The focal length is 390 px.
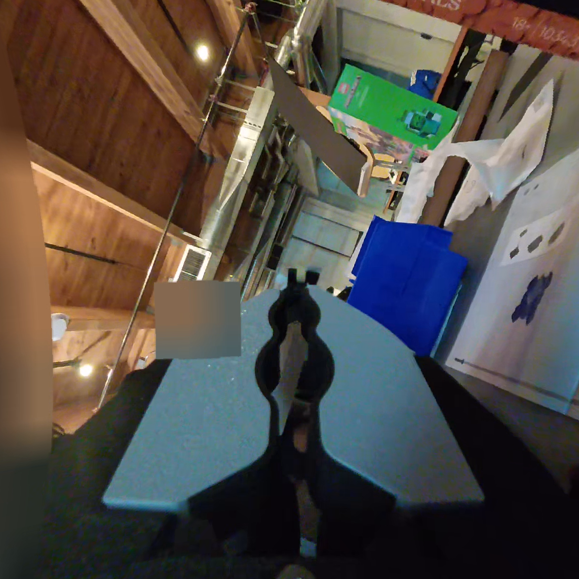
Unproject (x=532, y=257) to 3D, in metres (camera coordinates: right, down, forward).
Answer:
(0.174, -0.021, 0.278)

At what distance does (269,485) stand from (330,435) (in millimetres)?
14

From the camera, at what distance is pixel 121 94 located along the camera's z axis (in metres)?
3.89

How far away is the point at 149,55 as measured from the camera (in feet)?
11.38

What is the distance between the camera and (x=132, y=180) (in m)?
4.41

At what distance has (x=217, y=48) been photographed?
515.9 centimetres

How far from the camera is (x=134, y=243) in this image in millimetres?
4887

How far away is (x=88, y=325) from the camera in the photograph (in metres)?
4.04

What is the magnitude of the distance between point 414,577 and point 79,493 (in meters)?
0.05

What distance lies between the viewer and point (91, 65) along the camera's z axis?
3.45 meters

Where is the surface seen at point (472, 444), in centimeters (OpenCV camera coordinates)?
(3.4, 2.9, 7.0)

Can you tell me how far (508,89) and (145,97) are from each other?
4.36m

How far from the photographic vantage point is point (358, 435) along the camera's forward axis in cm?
7.2

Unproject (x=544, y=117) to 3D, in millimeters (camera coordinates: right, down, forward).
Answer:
(238, -158, 374)

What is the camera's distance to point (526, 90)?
0.50 metres

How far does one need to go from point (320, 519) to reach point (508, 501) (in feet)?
0.60
